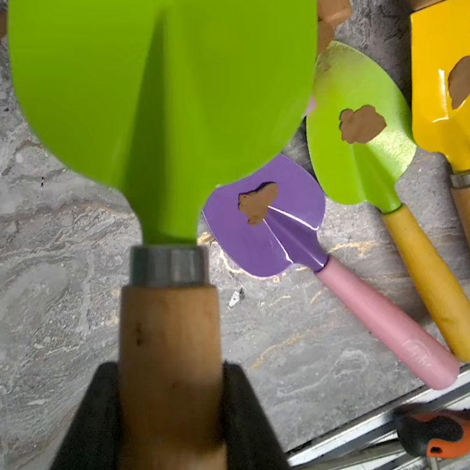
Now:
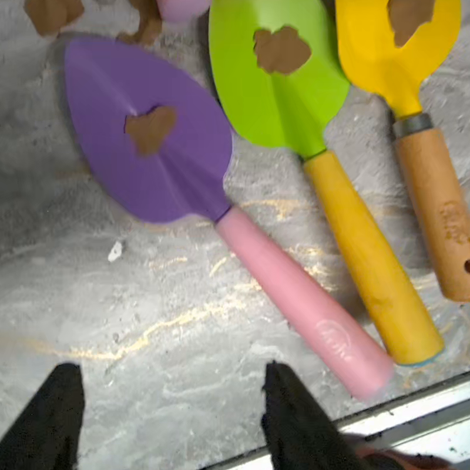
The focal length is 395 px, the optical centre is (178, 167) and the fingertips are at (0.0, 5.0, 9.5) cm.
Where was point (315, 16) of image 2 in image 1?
[389, 94]
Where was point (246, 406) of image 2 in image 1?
[340, 394]
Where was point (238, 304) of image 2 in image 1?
[331, 323]
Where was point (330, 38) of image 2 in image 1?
[401, 111]
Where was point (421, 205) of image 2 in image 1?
out of view
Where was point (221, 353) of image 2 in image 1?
[319, 361]
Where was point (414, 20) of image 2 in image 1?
[469, 88]
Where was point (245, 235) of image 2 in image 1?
[342, 281]
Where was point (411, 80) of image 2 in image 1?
[466, 139]
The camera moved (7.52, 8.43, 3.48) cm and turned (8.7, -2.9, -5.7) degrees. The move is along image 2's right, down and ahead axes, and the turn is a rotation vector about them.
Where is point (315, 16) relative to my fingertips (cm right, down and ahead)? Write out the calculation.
Match in image 1: (389, 94)
Lens distortion: small
With the camera's turn undone = (389, 94) rotated by (-8.7, 2.9, 5.7) degrees = (416, 176)
Disparity in y = 176 - 16 = 160 px
Pixels from centre = 176 - 167 = 9 px
Depth = (focal length * move down - pixels from centre * move ahead) / disparity = (395 * 8.43 - 9 * 3.48) / 160 = (3329.85 - 31.32) / 160 = 3298.53 / 160 = 20.6 cm
Right of the camera ~ 7.2 cm
Down from the camera ~ -7.4 cm
From the fingertips = (right, down, depth) - fingertips = (7.2, -7.4, 20.6) - (0.0, 5.0, 9.5) = (7.2, -12.4, 11.1) cm
If I closed now, would that point be between the fingertips? no
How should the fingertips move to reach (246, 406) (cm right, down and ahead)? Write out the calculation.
Match in image 1: (340, 394)
Lens distortion: small
With the camera's turn undone = (340, 394) rotated by (-8.7, 2.9, 5.7) degrees = (354, 508)
Disparity in x = 354 - 246 = 108 px
Pixels from centre = 354 - 178 = 176 px
Depth = (focal length * move right - pixels from centre * move ahead) / disparity = (395 * 7.52 - 176 * 3.48) / 108 = (2970.4 - 612.48) / 108 = 2357.92 / 108 = 21.8 cm
Right of the camera ~ 3.8 cm
Down from the camera ~ 12.4 cm
From the fingertips = (right, down, depth) - fingertips = (3.8, 12.4, 21.8) - (0.0, 5.0, 9.5) = (3.8, 7.4, 12.3) cm
If I closed now, would that point be between the fingertips? no
